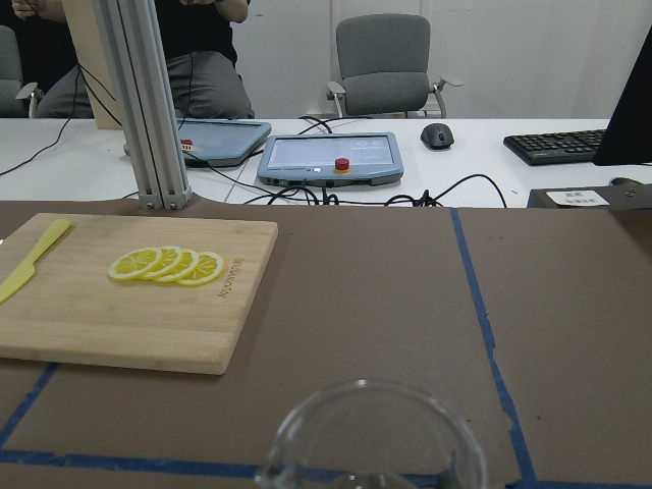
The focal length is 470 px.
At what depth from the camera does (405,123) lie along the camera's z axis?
125.5 cm

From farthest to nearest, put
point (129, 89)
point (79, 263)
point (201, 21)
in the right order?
point (201, 21)
point (129, 89)
point (79, 263)

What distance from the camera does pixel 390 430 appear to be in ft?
1.20

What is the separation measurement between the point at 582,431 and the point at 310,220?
39.3 centimetres

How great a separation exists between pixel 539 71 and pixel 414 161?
1746mm

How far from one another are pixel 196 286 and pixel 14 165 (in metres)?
0.87

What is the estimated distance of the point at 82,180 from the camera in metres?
1.01

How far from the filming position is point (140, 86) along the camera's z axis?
22.29 inches

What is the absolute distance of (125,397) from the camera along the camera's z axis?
0.40 m

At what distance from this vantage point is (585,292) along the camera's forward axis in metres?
0.50

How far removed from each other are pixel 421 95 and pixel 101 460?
2.15 meters

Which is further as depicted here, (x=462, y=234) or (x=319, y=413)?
(x=462, y=234)

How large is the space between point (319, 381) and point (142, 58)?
16.53 inches

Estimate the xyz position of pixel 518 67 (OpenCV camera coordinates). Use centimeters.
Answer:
(96.6, -88.8, 238.4)

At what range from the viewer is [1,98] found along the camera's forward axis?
2254mm

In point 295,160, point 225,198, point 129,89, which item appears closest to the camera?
point 129,89

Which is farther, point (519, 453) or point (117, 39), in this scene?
point (117, 39)

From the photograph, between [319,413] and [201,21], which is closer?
[319,413]

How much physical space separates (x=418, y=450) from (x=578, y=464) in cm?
11.4

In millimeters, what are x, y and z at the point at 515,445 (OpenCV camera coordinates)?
(141, 152, 352)

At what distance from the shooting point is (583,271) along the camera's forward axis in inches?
20.84

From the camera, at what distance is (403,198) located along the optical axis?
2.508 feet

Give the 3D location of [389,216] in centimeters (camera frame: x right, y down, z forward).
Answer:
(8.5, -3.6, 64.0)
